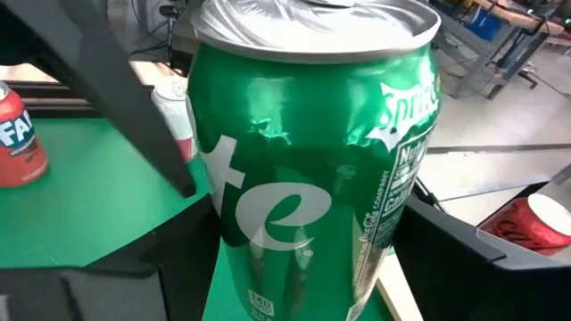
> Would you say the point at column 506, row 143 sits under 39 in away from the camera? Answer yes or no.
no
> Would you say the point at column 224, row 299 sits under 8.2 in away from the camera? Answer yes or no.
no
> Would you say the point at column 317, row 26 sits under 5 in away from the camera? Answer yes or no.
yes
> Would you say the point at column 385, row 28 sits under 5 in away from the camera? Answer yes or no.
yes
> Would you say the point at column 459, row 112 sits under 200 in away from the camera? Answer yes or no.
yes
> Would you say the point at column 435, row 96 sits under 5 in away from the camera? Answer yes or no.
yes
